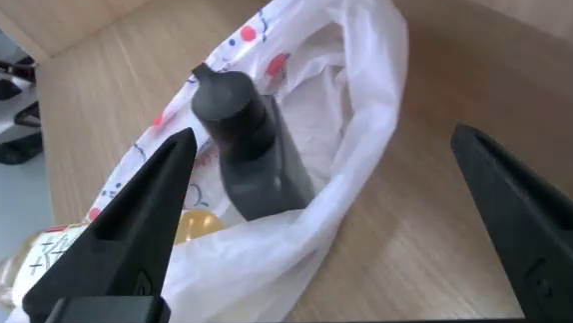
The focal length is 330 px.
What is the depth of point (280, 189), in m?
0.178
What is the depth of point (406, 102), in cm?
30.0
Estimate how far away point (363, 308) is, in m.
0.205
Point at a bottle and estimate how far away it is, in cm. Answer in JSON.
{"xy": [268, 184], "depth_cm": 17.6}
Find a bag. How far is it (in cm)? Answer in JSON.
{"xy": [318, 49], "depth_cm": 30.8}
